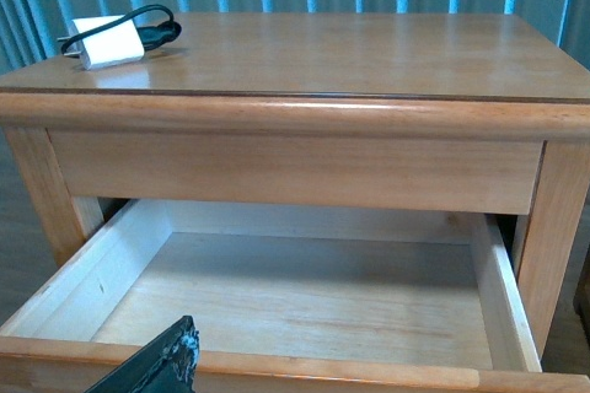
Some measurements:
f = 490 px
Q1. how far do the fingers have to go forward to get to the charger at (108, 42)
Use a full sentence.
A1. In the gripper's forward direction, the gap from the tips to the charger at (108, 42) measures 33.6 cm.

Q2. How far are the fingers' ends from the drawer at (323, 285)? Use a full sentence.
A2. Measured from the fingertips, the drawer at (323, 285) is 37.1 cm away.

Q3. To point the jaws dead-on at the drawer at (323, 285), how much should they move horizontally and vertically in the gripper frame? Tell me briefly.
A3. You'd move 3.4 cm left and 21.9 cm down.

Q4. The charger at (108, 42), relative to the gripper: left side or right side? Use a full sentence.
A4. To grasp the charger at (108, 42), the jaws have to slide left.

